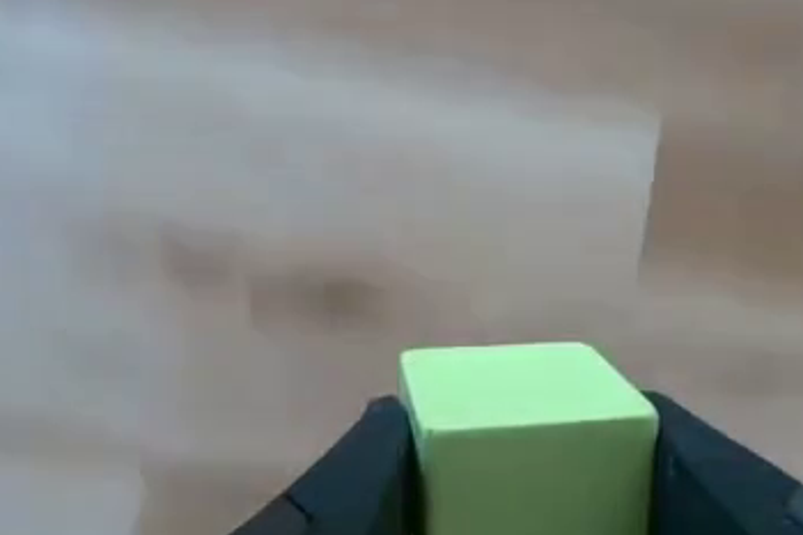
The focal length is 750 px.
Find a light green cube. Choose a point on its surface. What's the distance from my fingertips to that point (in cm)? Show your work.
Where the fingertips would meet: pixel (518, 430), depth ≈ 10.9 cm
Light green cube: pixel (533, 419), depth ≈ 8.8 cm
Ahead = object depth - fingertip depth = 8.8 - 10.9 = -2.1 cm
Right of the fingertips ≈ 0.0 cm
Down from the fingertips ≈ -0.5 cm
Distance = √(ahead² + right² + down²) = √((-2.1)² + 0.0² + (-0.5)²) = 2.2 cm
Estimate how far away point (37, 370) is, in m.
0.159
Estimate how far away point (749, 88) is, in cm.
17.4
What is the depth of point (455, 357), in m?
0.110
